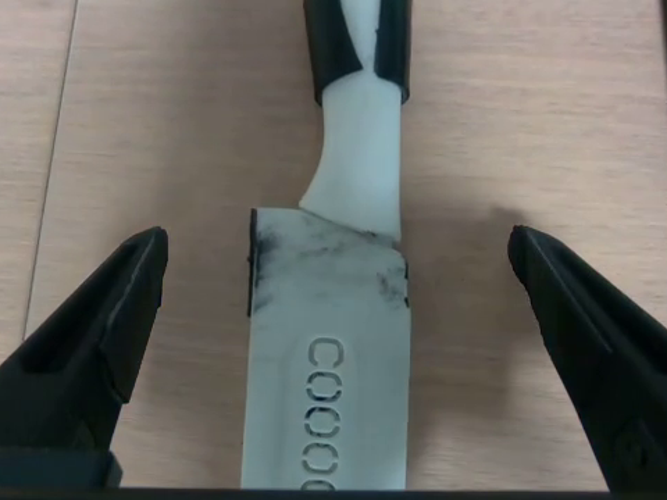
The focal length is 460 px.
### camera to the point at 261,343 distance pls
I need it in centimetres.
11.2 centimetres

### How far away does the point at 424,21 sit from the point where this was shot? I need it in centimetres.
15.5 centimetres

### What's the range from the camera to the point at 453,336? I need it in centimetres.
13.0 centimetres

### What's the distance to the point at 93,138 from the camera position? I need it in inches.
5.6 inches

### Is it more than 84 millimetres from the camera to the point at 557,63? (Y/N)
Y

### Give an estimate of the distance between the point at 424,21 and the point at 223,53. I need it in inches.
2.7 inches

